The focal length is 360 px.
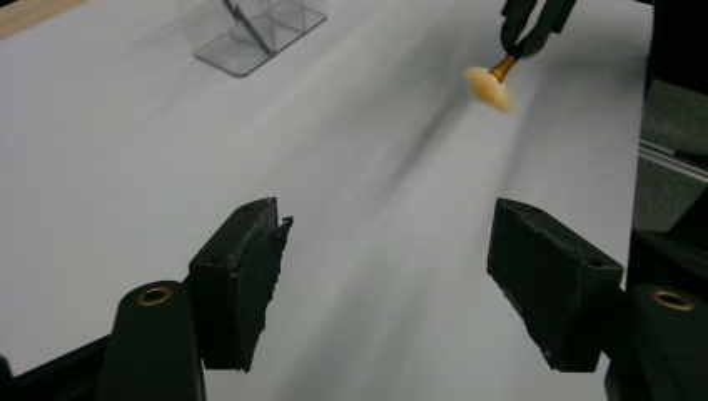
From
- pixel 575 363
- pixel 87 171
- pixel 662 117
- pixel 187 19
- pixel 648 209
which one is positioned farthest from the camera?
pixel 662 117

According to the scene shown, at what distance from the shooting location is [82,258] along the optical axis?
0.659ft

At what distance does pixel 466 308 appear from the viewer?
0.653 ft

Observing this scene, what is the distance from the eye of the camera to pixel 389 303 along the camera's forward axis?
7.79 inches

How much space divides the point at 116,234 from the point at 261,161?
3.81 inches

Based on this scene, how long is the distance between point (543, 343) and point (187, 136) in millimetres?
252

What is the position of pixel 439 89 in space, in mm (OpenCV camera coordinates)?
(72, -94, 304)

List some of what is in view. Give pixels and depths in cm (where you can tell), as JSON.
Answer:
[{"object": "brush", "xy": [491, 86], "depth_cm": 16.7}, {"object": "clear plastic organiser", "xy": [252, 37]}]

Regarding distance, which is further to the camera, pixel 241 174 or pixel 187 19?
pixel 187 19

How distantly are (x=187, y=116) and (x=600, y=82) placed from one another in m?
0.354

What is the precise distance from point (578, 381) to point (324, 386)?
0.127 meters

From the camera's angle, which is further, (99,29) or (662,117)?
(662,117)

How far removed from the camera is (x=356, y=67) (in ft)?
1.028

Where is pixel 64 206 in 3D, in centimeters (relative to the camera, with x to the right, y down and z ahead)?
(-17.6, 0.3, 21.9)

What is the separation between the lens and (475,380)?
17.8cm

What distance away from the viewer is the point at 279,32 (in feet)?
1.026

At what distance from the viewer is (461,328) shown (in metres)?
0.192

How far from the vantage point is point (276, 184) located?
0.238 metres
